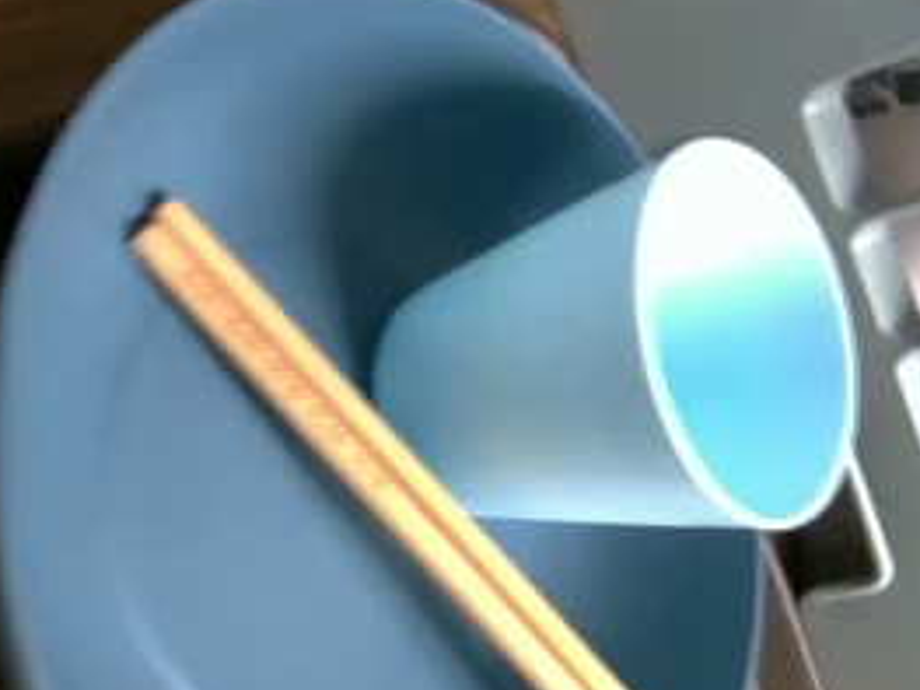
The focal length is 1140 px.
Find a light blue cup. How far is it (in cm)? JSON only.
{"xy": [620, 366], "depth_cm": 20.1}
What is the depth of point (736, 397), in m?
0.25
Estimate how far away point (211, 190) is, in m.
0.24
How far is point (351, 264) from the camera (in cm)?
27.1
